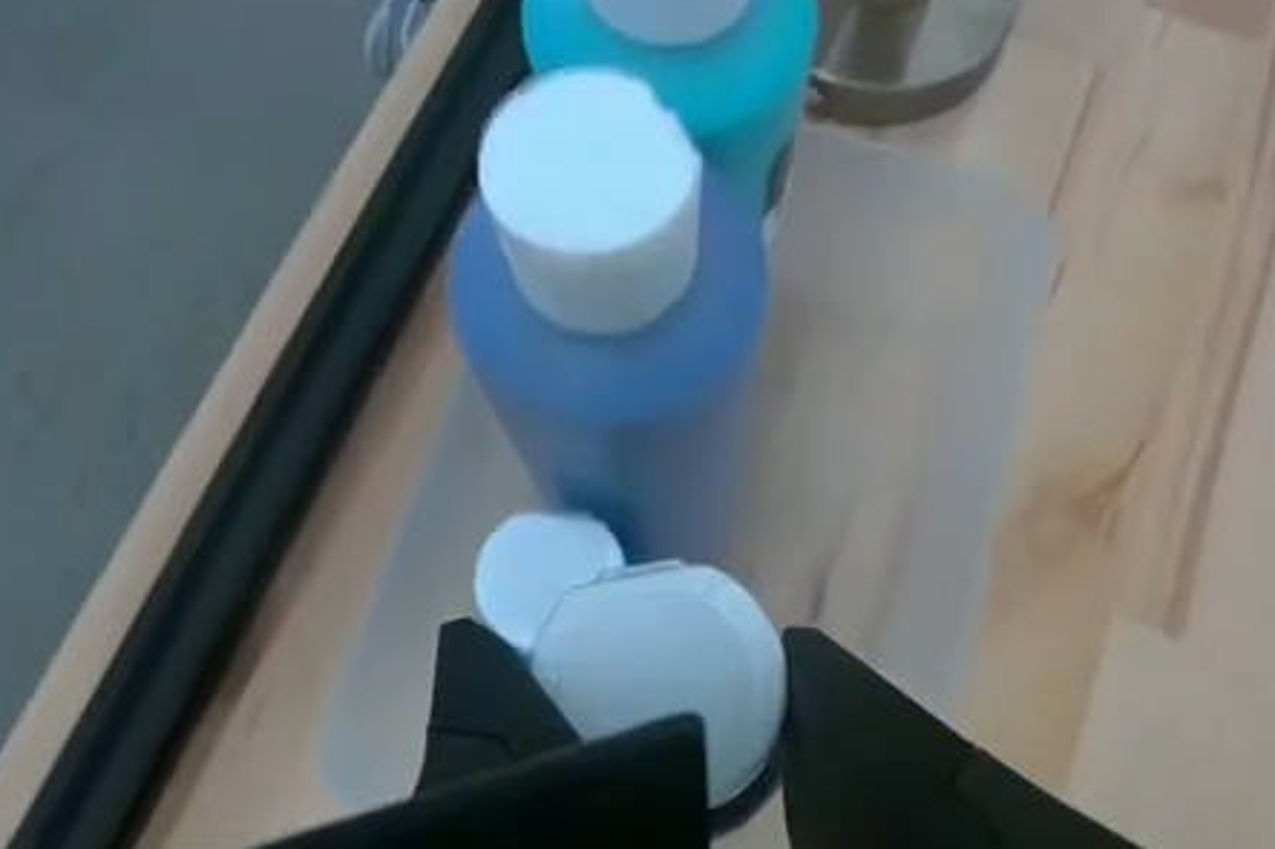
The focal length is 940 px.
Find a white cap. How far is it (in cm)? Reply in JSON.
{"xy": [591, 162], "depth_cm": 11.2}
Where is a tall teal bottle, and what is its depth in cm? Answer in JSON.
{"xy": [712, 35], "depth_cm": 14.3}
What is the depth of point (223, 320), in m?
1.187
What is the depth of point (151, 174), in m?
1.239
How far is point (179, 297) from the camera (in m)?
1.194
